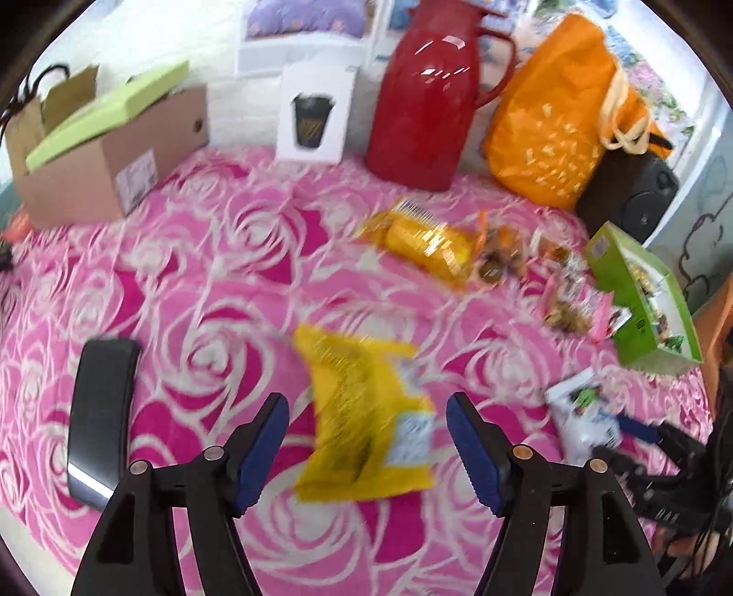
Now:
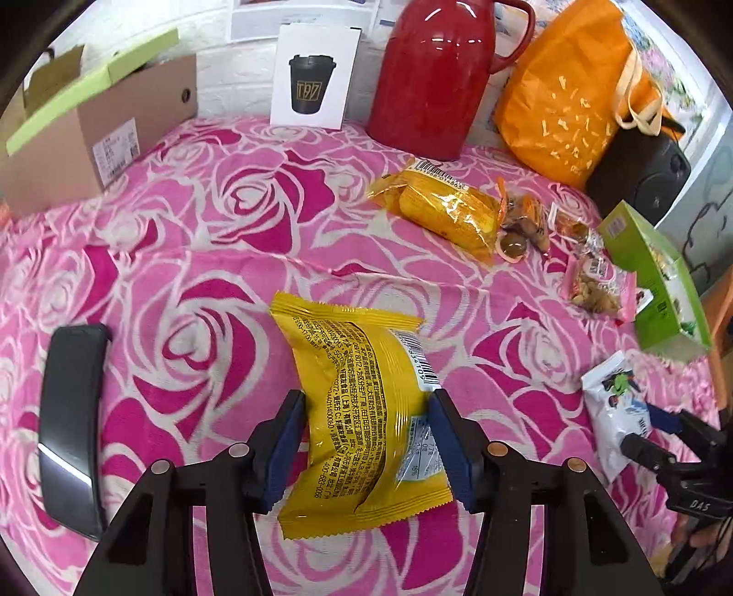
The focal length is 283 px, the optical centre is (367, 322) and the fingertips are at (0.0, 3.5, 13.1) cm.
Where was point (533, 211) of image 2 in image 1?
[510, 240]
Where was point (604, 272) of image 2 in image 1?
[577, 294]
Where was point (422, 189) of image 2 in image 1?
[405, 227]
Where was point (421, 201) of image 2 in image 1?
[403, 238]
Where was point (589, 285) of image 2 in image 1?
[563, 307]
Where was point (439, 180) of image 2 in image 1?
[420, 219]
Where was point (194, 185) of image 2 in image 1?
[210, 219]
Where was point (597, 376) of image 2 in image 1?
[563, 390]
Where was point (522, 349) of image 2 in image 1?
[490, 366]
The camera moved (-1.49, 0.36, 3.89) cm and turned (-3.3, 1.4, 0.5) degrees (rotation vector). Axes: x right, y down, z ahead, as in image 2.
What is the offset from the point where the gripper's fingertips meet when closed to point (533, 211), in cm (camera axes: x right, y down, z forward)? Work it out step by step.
Same point in image 1: (510, 240)
Lens distortion: too large to triangulate
Depth by eye ≈ 21.7 cm
Right of the camera ≈ 15.6 cm
Down from the camera ≈ -10.4 cm
From the fingertips = (right, down, depth) - fingertips = (15.6, -10.4, 21.7) - (0.0, 3.5, 13.1) = (15.6, -13.9, 8.6) cm
If I closed now, would that point be between the fingertips? no
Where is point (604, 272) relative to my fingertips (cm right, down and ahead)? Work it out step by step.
Same point in image 1: (577, 294)
Lens distortion: too large to triangulate
Depth by eye ≈ 19.6 cm
Right of the camera ≈ 22.5 cm
Down from the camera ≈ -4.7 cm
From the fingertips = (right, down, depth) - fingertips = (22.5, -4.7, 19.6) - (0.0, 3.5, 13.1) = (22.5, -8.2, 6.5) cm
If I closed now, would that point be between the fingertips? no
